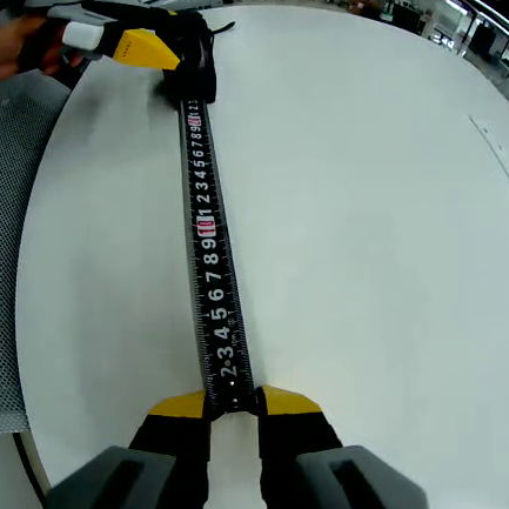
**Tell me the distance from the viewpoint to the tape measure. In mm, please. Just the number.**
119

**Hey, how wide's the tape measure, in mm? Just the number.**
23

